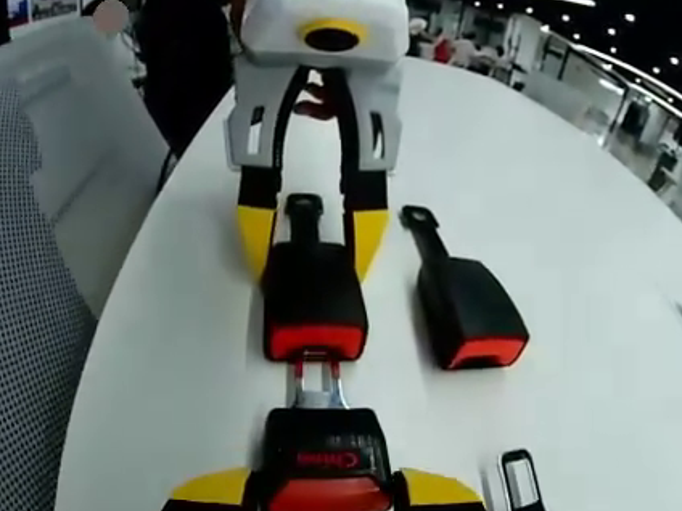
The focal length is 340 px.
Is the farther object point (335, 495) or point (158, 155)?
point (158, 155)

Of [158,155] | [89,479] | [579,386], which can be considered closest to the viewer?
[89,479]

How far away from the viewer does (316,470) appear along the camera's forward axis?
0.327 ft

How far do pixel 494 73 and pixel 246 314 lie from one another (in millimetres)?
4878

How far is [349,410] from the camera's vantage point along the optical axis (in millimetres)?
129

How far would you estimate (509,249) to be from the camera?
0.933ft

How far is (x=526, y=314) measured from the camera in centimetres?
22.6

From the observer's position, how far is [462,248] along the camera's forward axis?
0.271m

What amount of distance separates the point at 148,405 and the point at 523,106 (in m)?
1.246

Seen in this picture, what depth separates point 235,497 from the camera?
0.073m

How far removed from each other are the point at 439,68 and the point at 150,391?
1.484 metres

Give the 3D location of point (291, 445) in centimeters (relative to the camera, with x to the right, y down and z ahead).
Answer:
(-1.7, 6.8, 10.8)

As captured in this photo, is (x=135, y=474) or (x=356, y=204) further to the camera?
(x=356, y=204)

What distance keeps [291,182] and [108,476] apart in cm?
27.5

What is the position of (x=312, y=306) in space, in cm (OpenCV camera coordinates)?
(-1.4, 2.4, 16.3)

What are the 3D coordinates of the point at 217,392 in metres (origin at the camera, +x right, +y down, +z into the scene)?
(-0.061, 0.068, 0.153)

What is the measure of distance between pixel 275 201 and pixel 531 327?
194mm

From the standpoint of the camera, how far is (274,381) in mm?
162

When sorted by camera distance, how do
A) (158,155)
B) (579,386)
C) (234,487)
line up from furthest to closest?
(158,155) → (579,386) → (234,487)

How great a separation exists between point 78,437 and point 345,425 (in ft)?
0.449

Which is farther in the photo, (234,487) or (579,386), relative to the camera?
(579,386)

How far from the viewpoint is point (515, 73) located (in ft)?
12.153

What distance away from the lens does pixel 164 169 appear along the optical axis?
32.1 cm
